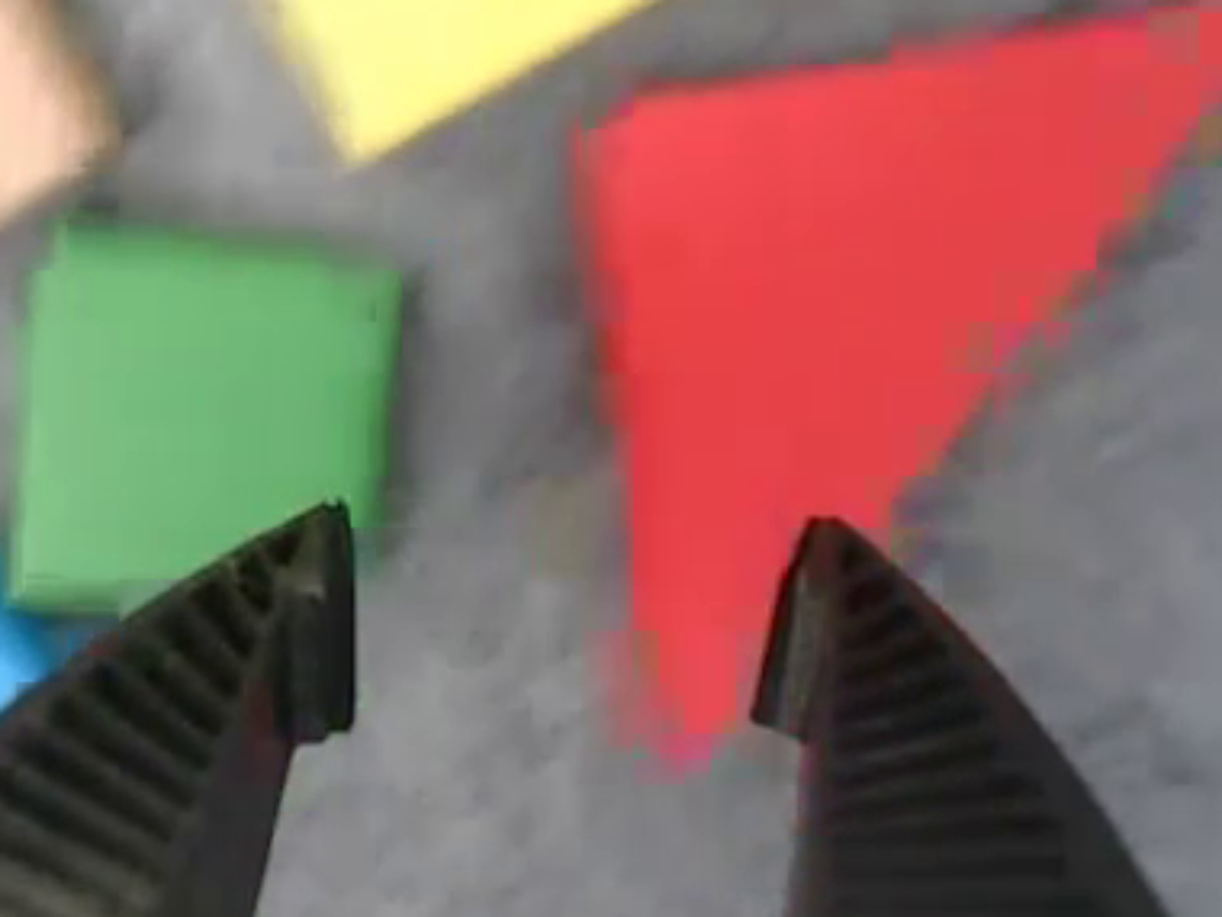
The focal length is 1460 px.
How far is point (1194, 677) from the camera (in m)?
0.161
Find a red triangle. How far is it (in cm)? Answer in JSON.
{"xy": [847, 291], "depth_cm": 14.4}
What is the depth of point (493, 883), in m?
0.162
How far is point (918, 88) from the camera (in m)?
0.140
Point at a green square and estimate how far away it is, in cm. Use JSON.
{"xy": [204, 403], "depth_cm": 14.2}
